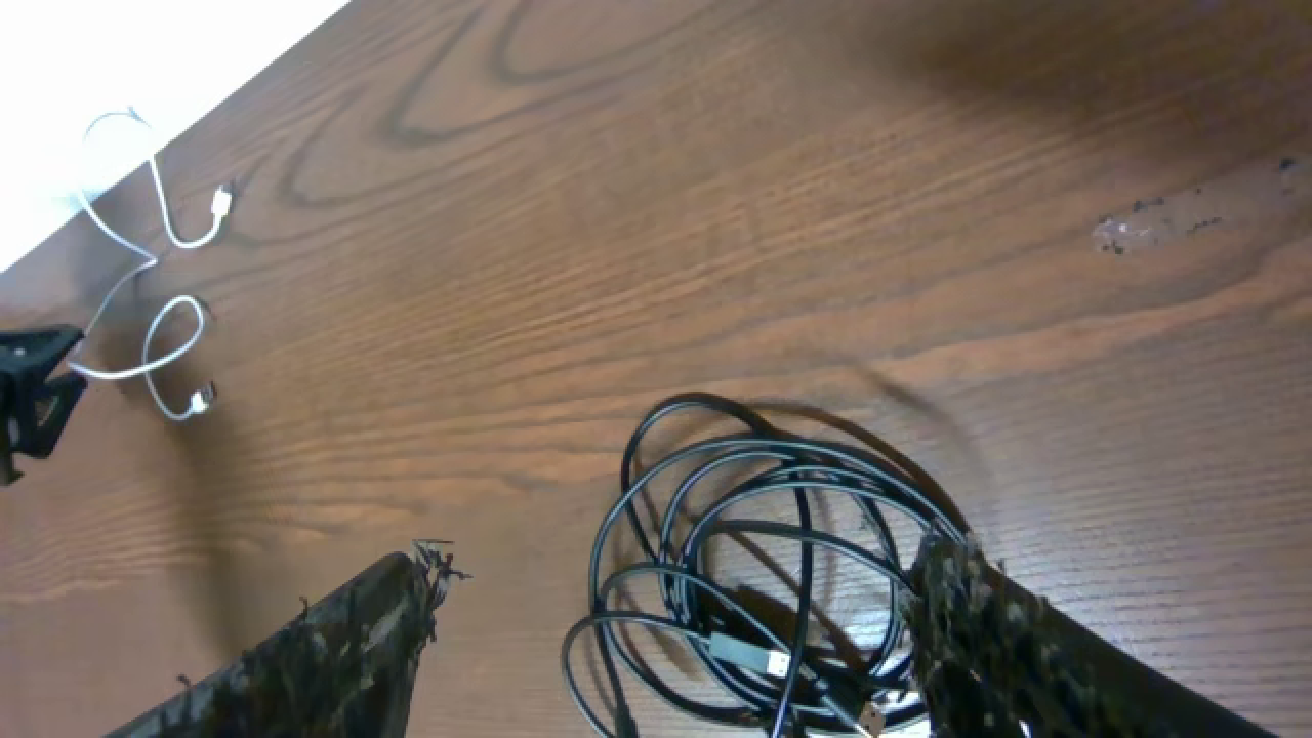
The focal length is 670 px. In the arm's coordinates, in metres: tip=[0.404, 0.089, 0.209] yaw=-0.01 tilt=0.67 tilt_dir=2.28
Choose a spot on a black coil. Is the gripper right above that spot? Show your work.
Black coil: pixel (743, 640)
Going straight down, the gripper lands at: (881, 475)
Offset right in the image ≈ -0.058 m
Offset up in the image ≈ -0.075 m
Image right, in the arm's axes = (cos(yaw), sin(yaw)) = (cos(-0.01), sin(-0.01)) = (1.000, -0.010)
Image up, in the arm's axes = (-sin(yaw), cos(yaw)) = (0.010, 1.000)
Move = offset right × image right + offset up × image up = -0.058 × (1.000, -0.010) + (-0.075) × (0.010, 1.000) = (-0.059, -0.074) m
Target = tip + move = (0.404, 0.089) + (-0.059, -0.074) = (0.345, 0.015) m
Length of the move = √((-0.059)² + (-0.074)²) = 0.095 m
Lined up (within 0.02 m)? 0.095 ≥ 0.02, so no
